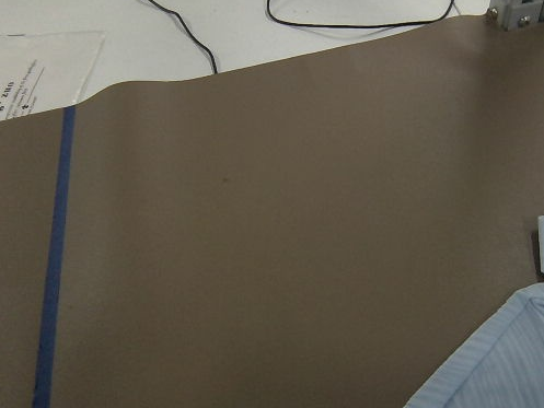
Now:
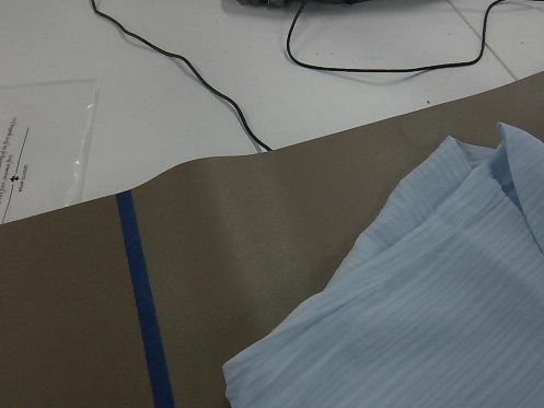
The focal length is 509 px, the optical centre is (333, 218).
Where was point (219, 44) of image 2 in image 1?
[211, 2]
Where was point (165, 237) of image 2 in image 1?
[91, 139]
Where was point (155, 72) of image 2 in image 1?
[153, 26]
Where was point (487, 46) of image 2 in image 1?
[455, 6]
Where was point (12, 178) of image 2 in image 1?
[23, 106]
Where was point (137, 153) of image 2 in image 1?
hidden
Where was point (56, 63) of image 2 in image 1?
[76, 17]
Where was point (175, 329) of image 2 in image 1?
[78, 204]
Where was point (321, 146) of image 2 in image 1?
[233, 76]
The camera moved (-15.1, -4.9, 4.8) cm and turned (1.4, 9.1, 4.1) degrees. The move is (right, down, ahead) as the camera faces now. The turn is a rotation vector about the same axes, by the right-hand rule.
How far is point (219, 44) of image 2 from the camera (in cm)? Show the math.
Same point in image 1: (211, 2)
Lens distortion: small
Corrected for the turn = (211, 2) rotated by (-1.4, -9.1, -4.1) degrees = (107, 18)
Parallax in x = 107 - 219 = -112 px
Pixels from centre = 107 - 333 = -226 px
Depth = (focal length · move right - pixels from centre · move ahead) / parallax = (509 · (-15.1) - (-226) · 4.8) / (-112) = (-7685.9 - (-1084.8)) / (-112) = -6601.1 / (-112) = 58.9 cm
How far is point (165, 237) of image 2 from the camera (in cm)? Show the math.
Same point in image 1: (91, 139)
Lens distortion: small
Corrected for the turn = (91, 139) rotated by (-1.4, -9.1, -4.1) degrees = (-21, 167)
Parallax in x = -21 - 165 = -186 px
Pixels from centre = -21 - 333 = -354 px
Depth = (focal length · move right - pixels from centre · move ahead) / parallax = (509 · (-15.1) - (-354) · 4.8) / (-186) = (-7685.9 - (-1699.2)) / (-186) = -5986.7 / (-186) = 32.2 cm
